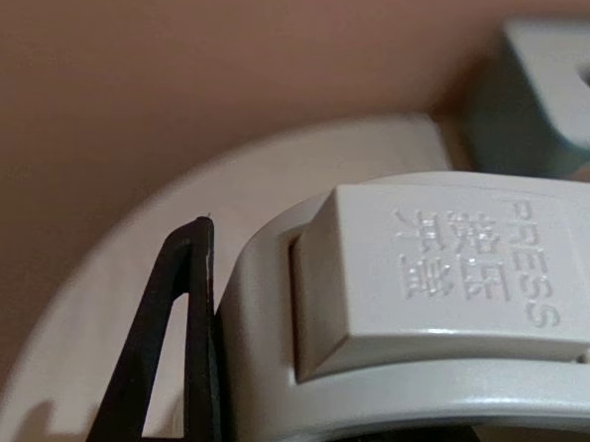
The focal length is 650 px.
[request] How far away from the viewer does the spot at pixel (101, 94) sit? Use mm. Leave out the unit.
[reply] 448
[request] How far from the camera would you say the spot at pixel (336, 5) is? Use mm. Leave out the unit.
[reply] 434
[request] Compare the spot at pixel (439, 7) with the spot at pixel (68, 332): which one is closer to the camera?
[reply] spot at pixel (68, 332)
[request] Range to the spot at pixel (440, 32)? Use mm. Leave out the unit.
[reply] 469
[request] What distance is the spot at pixel (48, 182) from the camera at? Use mm. Leave out the unit.
[reply] 506
[request] What is the distance between the camera and the spot at pixel (60, 406)? Use mm. Leave out the unit.
[reply] 333
